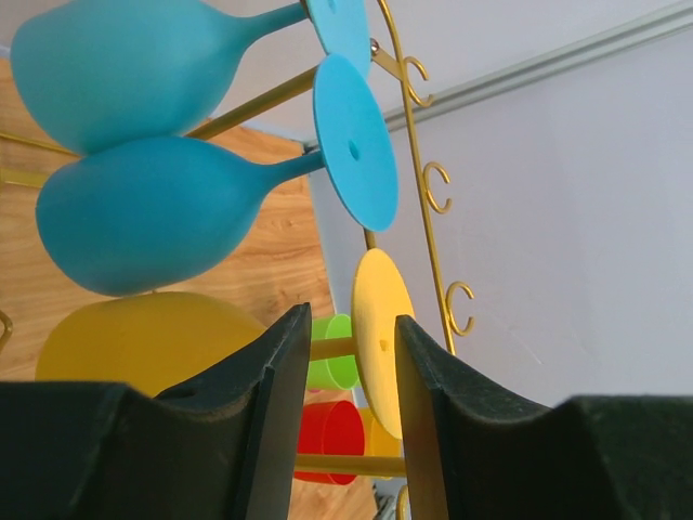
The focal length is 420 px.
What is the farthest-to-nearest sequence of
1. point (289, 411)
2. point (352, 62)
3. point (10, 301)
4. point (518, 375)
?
point (518, 375) → point (10, 301) → point (352, 62) → point (289, 411)

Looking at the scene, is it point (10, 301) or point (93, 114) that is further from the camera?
point (10, 301)

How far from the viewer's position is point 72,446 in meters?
0.031

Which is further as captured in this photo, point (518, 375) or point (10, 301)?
point (518, 375)

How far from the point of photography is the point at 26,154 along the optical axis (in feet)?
1.220

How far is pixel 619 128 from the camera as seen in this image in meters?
0.628

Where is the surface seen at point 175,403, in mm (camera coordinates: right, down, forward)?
(-17, 14, 41)

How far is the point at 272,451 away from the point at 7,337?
340 mm

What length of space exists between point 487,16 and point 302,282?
461 mm

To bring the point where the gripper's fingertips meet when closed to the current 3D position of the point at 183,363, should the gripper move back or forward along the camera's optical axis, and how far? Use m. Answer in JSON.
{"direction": "forward", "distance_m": 0.053}

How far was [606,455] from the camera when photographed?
31 millimetres

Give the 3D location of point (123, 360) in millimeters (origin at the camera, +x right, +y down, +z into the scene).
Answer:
(-114, 48, 209)

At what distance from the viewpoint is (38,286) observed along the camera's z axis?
36.1 centimetres

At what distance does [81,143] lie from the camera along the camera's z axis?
0.718ft

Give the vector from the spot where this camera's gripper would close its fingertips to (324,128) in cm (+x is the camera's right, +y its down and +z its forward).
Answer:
(-1.0, -6.8, 0.6)

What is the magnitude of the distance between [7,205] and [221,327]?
0.901ft

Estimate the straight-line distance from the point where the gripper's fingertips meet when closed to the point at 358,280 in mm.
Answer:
16

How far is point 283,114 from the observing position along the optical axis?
65.6 cm

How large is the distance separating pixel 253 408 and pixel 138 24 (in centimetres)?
20.5

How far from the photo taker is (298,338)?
0.376 ft

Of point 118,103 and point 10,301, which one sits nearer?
point 118,103

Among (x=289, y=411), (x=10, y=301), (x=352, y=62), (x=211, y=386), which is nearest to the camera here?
(x=211, y=386)

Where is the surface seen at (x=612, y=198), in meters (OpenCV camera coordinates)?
(0.397, -0.100, 0.642)

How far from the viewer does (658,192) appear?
2.018 ft

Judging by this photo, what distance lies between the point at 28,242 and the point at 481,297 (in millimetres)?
641

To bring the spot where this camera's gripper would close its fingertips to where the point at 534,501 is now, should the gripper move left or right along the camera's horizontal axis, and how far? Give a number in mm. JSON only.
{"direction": "right", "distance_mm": 18}

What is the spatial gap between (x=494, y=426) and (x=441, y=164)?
745mm
